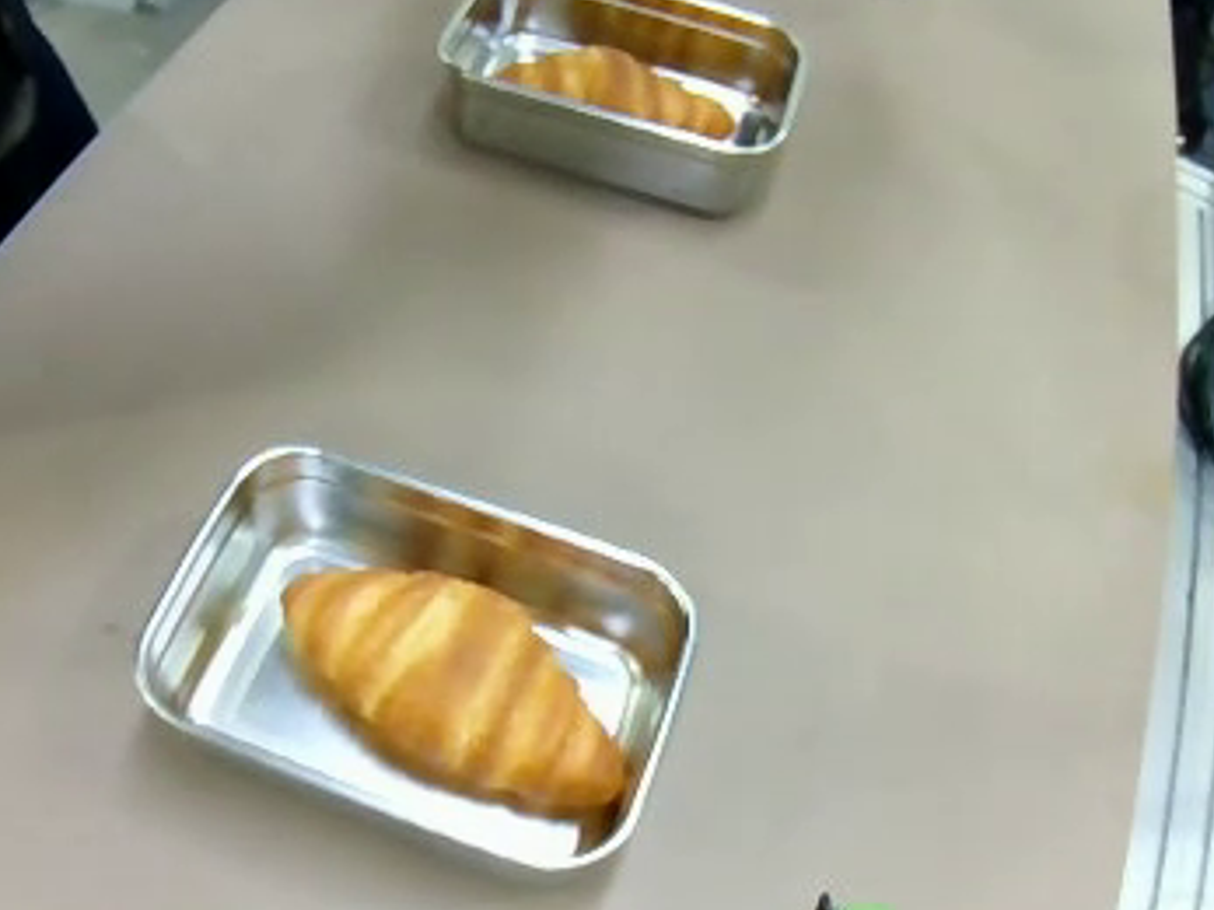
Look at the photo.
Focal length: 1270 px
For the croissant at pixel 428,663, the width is 7.4 cm.
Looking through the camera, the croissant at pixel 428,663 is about 45.9 cm away.
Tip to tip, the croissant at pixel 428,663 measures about 12.4 cm.
